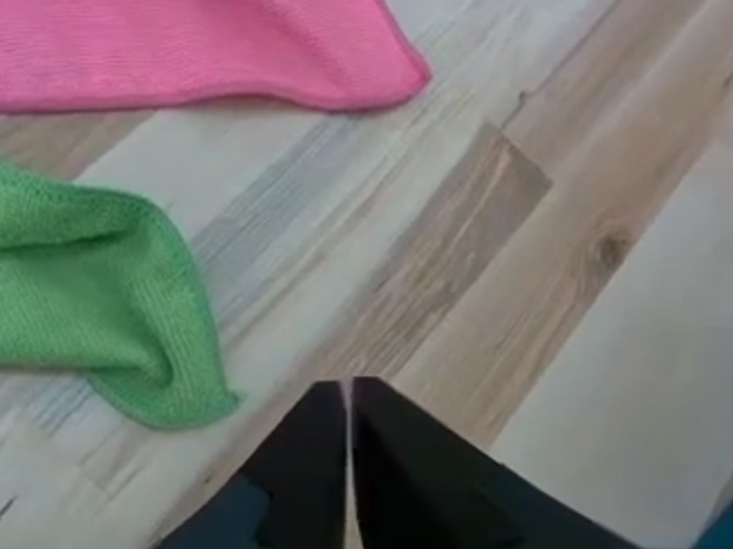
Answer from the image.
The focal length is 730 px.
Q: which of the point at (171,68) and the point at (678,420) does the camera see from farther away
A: The point at (678,420)
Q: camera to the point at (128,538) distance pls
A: Approximately 219 mm
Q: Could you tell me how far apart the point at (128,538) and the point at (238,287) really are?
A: Approximately 91 mm
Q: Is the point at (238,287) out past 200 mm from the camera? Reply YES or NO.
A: YES
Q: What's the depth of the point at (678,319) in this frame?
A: Approximately 326 mm
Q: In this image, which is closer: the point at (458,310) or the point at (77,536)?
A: The point at (77,536)
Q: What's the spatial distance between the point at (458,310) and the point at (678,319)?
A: Approximately 104 mm
